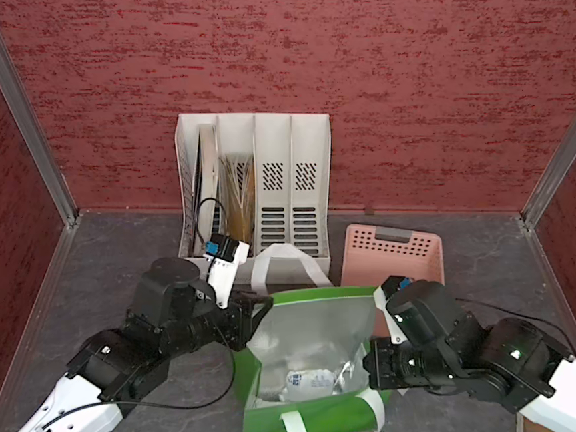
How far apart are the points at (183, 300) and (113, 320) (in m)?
0.561
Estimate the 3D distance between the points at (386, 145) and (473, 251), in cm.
33.1
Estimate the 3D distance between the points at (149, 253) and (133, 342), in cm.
62.1
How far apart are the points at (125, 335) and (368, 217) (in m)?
0.832
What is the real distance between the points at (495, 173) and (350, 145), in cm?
37.3
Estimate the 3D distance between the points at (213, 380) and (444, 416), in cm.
44.6
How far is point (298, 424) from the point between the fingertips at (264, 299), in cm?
18.3
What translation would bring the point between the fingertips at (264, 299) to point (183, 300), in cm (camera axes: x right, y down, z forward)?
-8.4, -1.4, -18.4
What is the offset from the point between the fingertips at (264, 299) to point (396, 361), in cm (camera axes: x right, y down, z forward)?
17.0, 6.8, -11.3
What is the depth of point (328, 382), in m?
0.890
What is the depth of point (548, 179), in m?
1.157
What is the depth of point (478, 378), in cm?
47.2
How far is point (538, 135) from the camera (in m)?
1.093
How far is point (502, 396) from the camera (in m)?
0.465
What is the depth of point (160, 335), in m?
0.529
